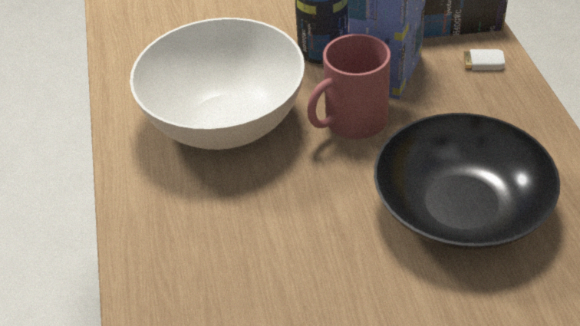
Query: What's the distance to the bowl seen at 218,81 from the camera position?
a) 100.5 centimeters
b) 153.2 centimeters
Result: a
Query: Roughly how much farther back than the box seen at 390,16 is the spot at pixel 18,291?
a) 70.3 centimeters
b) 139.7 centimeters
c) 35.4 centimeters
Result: a
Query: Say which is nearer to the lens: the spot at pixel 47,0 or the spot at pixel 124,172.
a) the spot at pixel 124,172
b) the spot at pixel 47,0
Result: a
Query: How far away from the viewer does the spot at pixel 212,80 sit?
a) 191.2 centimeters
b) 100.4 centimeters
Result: b
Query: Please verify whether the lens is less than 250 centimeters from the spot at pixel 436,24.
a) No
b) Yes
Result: b
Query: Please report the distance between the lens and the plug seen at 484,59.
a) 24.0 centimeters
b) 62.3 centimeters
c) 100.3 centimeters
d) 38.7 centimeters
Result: c
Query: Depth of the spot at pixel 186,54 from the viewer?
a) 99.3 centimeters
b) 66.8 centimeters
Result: a
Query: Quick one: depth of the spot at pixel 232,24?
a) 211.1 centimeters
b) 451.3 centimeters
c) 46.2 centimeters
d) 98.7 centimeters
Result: d
